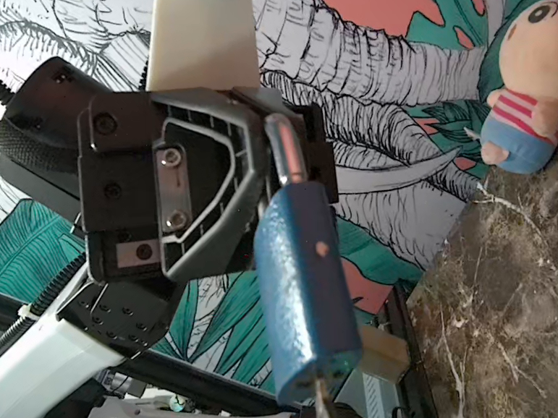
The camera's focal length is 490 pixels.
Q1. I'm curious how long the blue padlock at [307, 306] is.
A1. 5.9 centimetres.

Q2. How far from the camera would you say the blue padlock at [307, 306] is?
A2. 9.4 centimetres.

